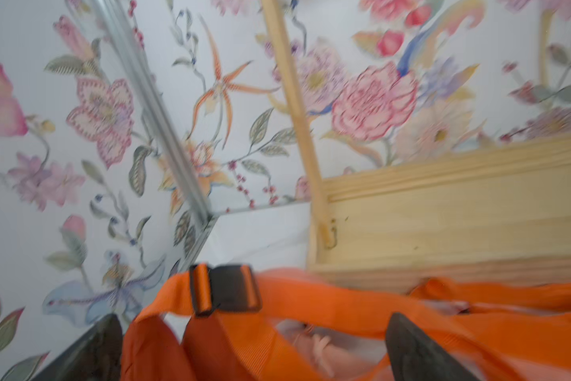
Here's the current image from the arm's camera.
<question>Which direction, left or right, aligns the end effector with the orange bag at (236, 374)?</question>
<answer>Left</answer>
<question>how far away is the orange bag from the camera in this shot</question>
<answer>~21.9 centimeters</answer>
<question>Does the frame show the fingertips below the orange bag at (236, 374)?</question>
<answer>No</answer>
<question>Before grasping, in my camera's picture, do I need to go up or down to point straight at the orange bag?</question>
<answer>Down</answer>
